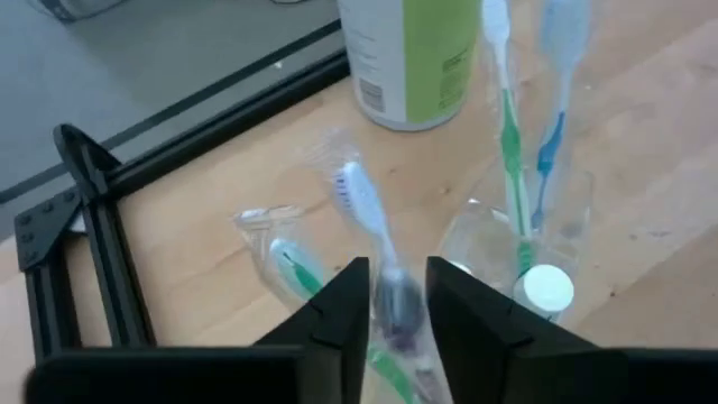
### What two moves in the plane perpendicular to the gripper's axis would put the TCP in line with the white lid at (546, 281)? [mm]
Move 63 millimeters right and 21 millimeters down.

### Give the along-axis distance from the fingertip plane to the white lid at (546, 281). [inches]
Around 1.1 inches forward.

